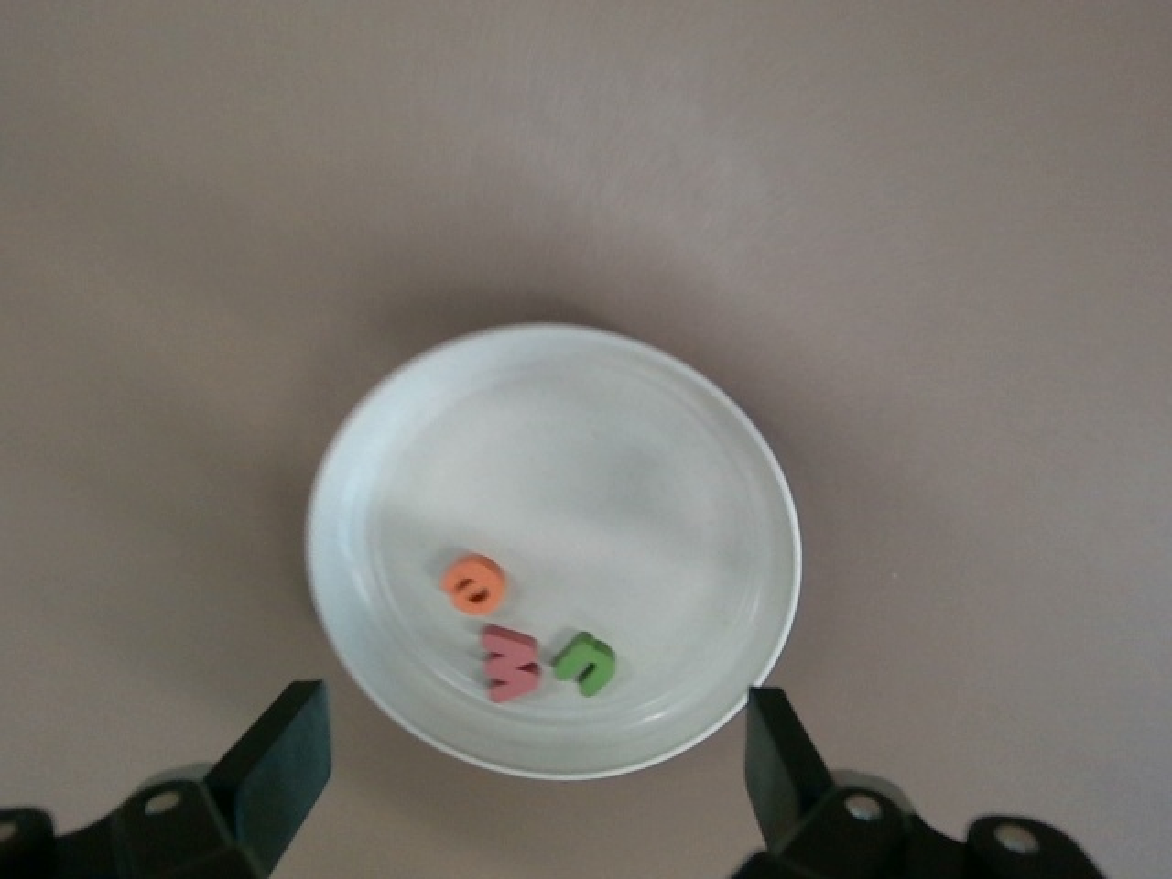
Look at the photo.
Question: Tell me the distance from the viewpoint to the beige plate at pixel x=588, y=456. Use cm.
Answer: Somewhere near 29.4 cm.

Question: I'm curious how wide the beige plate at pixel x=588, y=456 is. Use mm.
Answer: Probably around 199 mm.

